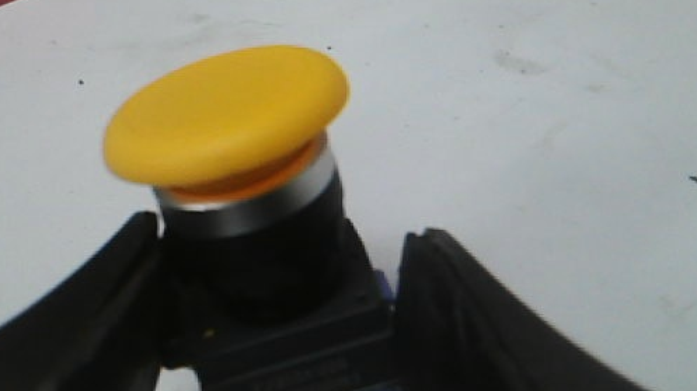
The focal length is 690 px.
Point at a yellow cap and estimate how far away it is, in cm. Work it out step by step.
Location: (236, 112)
Edge pixels: (105, 154), (345, 80)
Size in the image = √((345 − 105)² + (154 − 80)²) = 251 px
Actual size ≈ 3.8 cm
Distance = focal length × actual size ÷ size in the image = 690 × 3.8 ÷ 251 = 10.4 cm
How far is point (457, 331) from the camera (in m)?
0.09
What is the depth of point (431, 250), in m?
0.10
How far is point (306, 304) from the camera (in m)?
0.11
